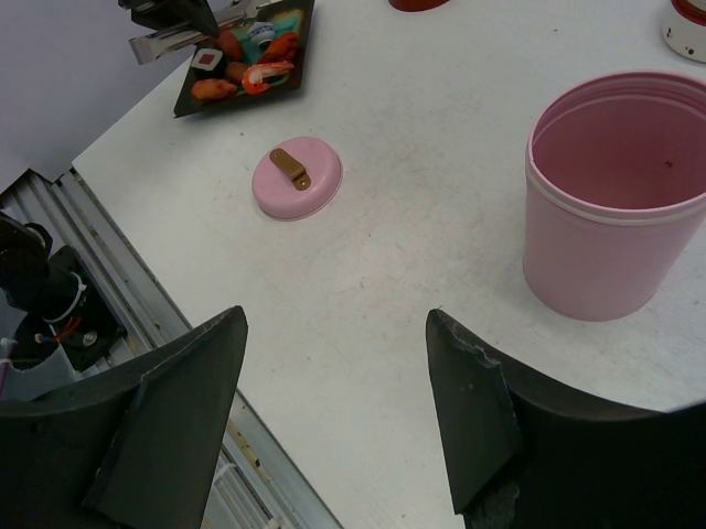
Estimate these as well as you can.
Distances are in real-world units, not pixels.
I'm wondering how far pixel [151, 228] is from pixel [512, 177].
447 mm

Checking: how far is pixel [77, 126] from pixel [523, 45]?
706 mm

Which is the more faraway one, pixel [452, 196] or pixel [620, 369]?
Pixel [452, 196]

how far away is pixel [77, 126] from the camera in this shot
727 mm

